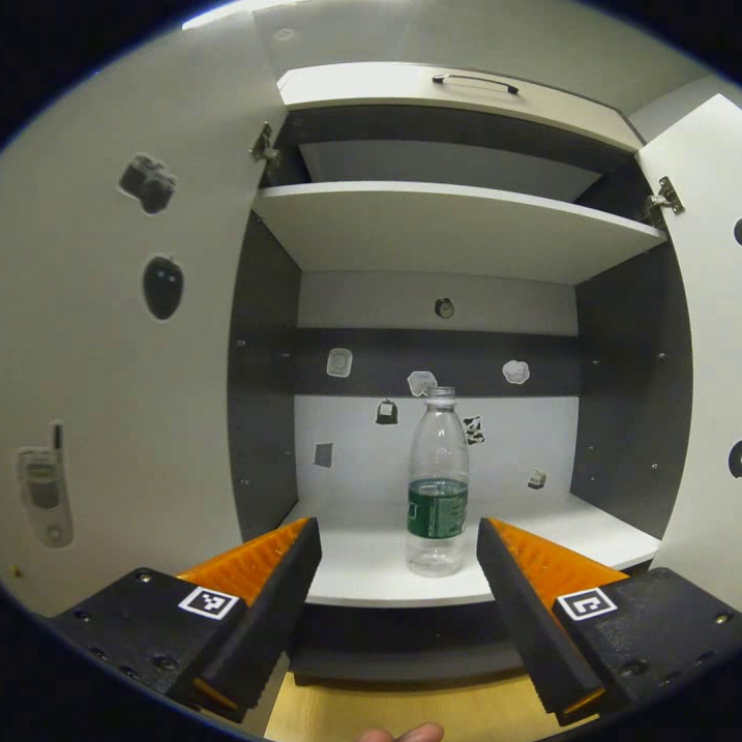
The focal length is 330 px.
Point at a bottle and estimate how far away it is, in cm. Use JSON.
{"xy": [437, 479], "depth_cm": 29.3}
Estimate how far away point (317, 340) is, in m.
0.512
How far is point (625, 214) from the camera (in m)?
0.340
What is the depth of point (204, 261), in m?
0.187
